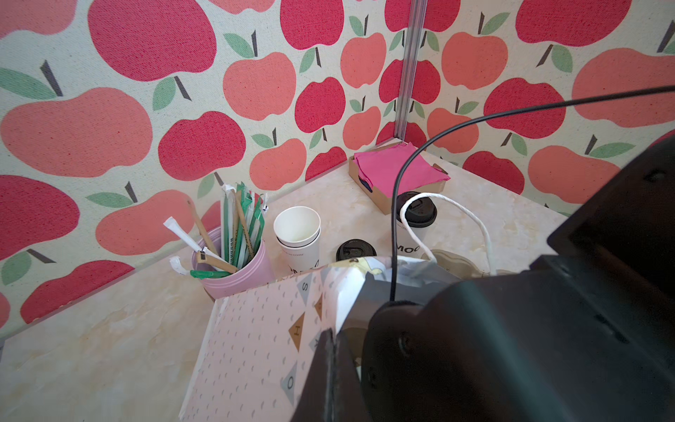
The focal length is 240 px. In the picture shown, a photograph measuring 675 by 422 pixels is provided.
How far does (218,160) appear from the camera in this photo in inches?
22.69

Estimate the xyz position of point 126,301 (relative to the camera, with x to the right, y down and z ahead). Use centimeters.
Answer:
(-41.7, 18.2, 48.0)

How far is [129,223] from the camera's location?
513 millimetres

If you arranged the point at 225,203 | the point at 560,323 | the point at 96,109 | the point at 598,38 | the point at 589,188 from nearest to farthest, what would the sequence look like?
the point at 560,323 → the point at 225,203 → the point at 96,109 → the point at 598,38 → the point at 589,188

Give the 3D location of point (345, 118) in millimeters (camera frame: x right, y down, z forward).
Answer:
(45, -270, 780)

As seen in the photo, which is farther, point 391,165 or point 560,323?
point 391,165

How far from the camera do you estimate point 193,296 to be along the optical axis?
483 millimetres

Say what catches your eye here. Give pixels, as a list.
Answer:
- bag [256, 346]

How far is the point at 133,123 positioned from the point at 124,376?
0.412m

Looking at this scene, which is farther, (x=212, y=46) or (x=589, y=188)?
(x=589, y=188)

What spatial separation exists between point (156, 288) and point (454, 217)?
714 millimetres

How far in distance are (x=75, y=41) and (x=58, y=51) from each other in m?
0.026

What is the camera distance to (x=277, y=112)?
62.1 centimetres

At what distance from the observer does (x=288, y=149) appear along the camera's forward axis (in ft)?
2.271

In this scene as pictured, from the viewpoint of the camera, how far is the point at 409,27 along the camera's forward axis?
2.496 ft

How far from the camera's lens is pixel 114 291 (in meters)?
0.498

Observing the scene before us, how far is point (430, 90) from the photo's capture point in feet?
2.689

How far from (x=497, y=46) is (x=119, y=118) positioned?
884mm
